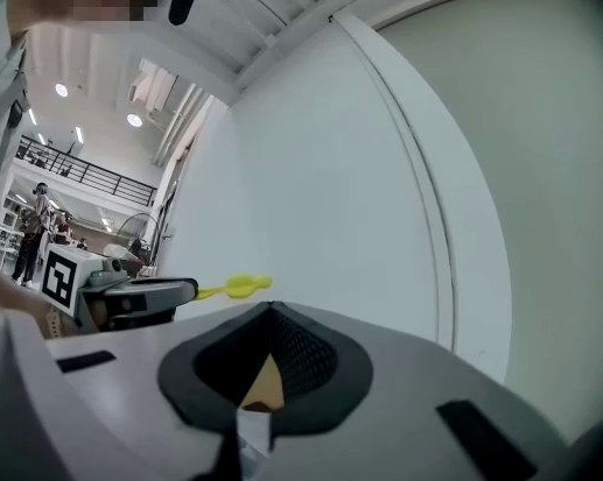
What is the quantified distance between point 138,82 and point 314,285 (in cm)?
556.2

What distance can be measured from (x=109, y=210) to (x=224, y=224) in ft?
21.102

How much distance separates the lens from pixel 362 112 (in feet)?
1.469

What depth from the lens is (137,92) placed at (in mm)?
2217

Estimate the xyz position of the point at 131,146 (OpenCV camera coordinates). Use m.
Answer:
(-5.588, -3.046, 3.684)

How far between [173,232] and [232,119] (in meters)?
1.192

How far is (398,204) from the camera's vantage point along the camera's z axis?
35.5 cm

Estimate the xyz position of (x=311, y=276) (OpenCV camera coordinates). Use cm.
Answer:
(2.7, 9.1, 44.6)

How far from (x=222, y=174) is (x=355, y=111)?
2.738 ft

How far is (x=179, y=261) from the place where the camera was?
3.643 ft

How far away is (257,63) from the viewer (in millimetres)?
974

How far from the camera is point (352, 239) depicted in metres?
0.403

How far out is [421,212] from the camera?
0.324 metres

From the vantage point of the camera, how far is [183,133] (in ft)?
11.997

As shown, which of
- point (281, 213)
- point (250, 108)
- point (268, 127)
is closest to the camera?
point (281, 213)

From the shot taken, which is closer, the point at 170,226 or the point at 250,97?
the point at 250,97

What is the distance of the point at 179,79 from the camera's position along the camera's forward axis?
100.31 inches

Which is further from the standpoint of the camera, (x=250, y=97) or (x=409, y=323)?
(x=250, y=97)

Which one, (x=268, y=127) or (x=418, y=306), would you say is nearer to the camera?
(x=418, y=306)

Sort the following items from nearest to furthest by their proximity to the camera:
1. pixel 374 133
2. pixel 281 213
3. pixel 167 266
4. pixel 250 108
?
pixel 374 133, pixel 281 213, pixel 250 108, pixel 167 266

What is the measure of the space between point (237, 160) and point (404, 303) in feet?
3.186

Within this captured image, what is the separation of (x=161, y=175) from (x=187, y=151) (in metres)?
1.596

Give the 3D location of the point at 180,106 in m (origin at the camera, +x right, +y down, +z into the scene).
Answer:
(-2.955, -3.339, 2.995)
